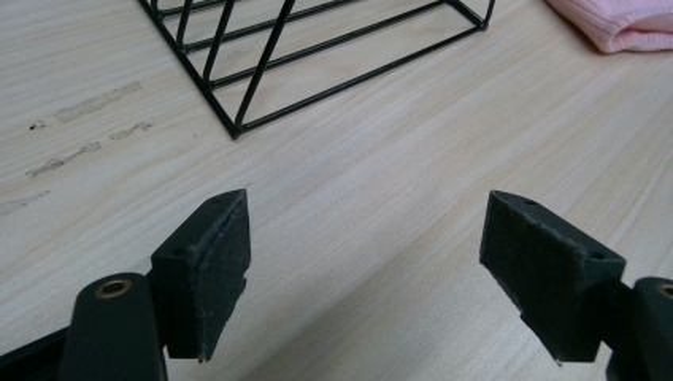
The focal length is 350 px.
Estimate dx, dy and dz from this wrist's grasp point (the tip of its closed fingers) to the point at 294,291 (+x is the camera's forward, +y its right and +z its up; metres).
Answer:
(0.024, -0.027, -0.033)

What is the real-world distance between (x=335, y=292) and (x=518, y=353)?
0.256 ft

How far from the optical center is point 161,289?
67 millimetres

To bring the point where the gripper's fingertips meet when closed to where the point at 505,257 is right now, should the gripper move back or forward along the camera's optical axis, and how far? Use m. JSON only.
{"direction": "back", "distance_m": 0.024}

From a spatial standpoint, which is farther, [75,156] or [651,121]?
[651,121]

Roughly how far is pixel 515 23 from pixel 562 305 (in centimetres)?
24.7

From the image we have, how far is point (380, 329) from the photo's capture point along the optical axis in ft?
0.445

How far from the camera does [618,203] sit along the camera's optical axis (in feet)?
0.603

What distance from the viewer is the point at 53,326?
12.0 cm

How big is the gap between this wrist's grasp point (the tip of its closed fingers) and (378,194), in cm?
5.3

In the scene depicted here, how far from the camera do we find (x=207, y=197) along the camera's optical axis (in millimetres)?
152

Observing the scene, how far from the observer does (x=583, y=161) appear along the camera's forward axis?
7.66 inches

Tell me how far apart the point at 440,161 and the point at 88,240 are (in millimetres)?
163

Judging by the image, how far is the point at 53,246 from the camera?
13.3cm

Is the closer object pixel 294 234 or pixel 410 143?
pixel 294 234

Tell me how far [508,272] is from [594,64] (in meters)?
0.233

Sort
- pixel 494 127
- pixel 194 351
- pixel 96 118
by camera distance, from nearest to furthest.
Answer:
pixel 194 351, pixel 96 118, pixel 494 127

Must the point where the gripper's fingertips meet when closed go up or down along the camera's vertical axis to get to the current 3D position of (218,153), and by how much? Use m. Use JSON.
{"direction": "up", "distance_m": 0.025}

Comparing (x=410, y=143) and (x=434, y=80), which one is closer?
(x=410, y=143)

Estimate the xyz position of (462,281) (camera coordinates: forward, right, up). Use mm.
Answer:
(150, 55, -40)

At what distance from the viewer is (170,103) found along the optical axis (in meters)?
0.173

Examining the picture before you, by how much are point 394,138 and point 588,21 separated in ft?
0.616

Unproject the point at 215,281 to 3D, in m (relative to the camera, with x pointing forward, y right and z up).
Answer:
(0.074, -0.026, -0.020)

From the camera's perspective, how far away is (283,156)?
6.59 inches

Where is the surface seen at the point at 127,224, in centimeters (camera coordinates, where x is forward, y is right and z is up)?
(14.1, -8.6, -1.4)

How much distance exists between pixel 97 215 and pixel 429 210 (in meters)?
0.145

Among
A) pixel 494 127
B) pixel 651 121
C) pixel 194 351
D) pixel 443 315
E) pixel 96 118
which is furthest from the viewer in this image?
pixel 651 121
